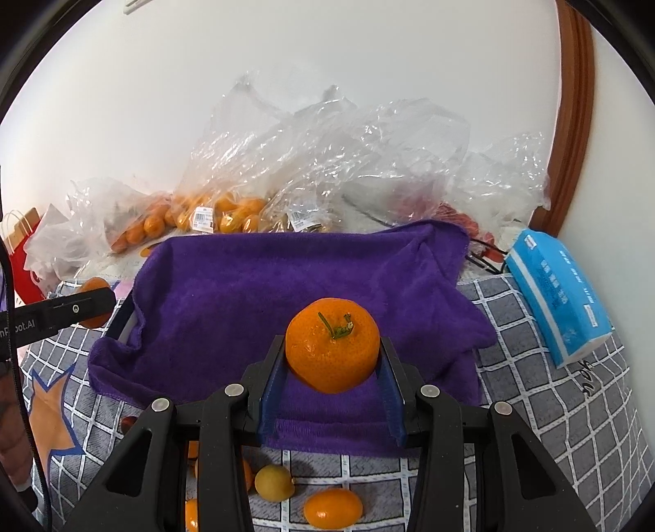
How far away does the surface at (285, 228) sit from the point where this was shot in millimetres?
311

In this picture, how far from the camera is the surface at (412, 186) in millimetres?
256

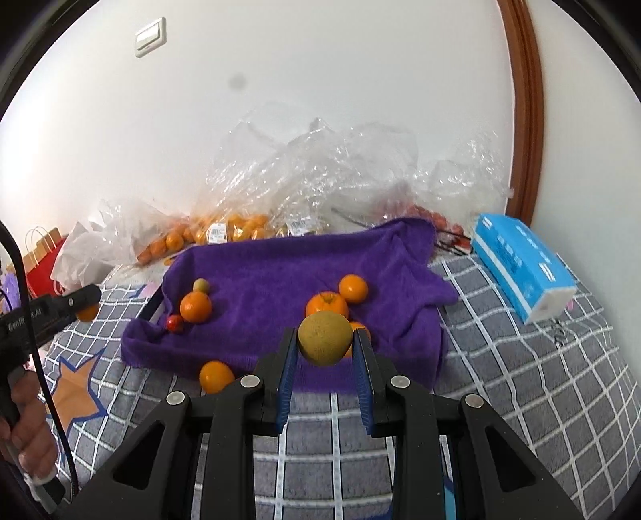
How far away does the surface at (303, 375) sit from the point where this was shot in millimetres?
187

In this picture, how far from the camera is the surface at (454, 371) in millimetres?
184

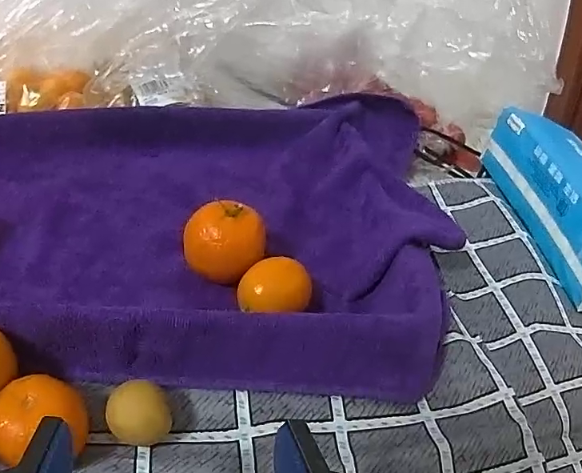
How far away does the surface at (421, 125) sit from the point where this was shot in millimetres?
401

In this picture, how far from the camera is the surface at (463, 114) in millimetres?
436

